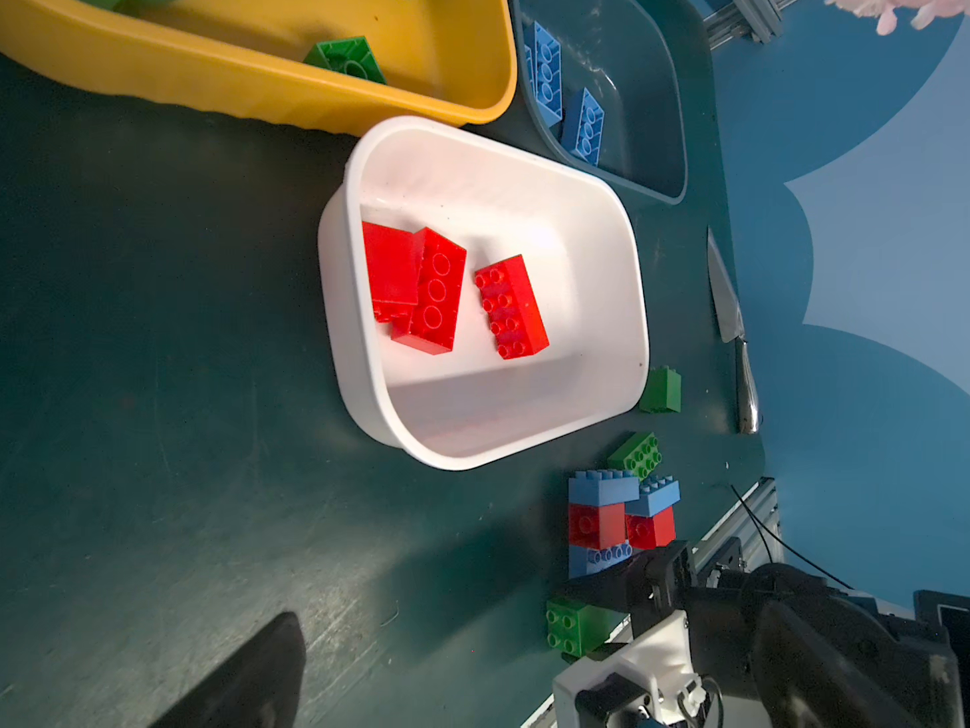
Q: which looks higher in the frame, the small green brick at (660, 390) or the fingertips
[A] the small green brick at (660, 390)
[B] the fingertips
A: [A] the small green brick at (660, 390)
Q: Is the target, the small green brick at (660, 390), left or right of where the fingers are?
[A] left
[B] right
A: [B] right
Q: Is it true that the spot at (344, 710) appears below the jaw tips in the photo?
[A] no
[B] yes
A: [B] yes
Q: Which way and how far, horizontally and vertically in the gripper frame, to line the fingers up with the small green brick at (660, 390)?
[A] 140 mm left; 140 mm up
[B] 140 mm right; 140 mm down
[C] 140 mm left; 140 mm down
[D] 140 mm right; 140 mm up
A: [B] 140 mm right; 140 mm down
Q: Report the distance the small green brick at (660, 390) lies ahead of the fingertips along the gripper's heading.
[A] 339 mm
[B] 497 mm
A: [A] 339 mm
